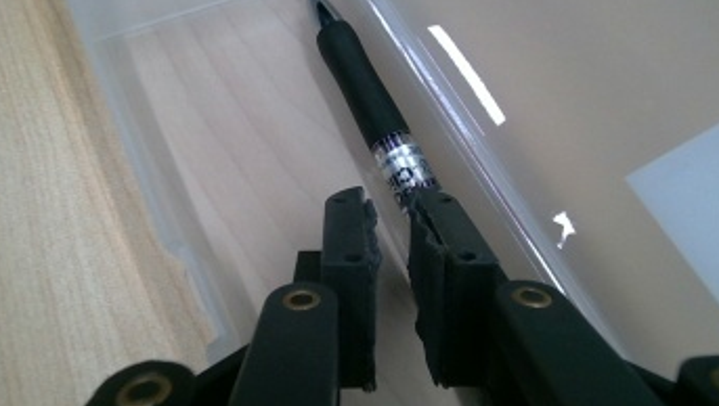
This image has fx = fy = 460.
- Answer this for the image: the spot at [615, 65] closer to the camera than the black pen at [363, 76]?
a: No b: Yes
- a
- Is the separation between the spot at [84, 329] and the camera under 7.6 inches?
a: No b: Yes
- b
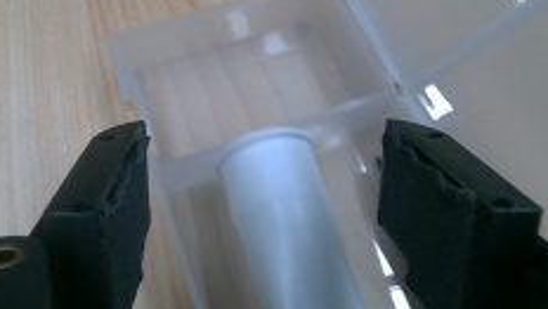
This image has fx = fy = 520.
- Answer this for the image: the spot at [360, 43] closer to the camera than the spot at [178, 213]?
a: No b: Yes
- a
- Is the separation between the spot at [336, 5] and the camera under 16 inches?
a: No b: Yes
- b
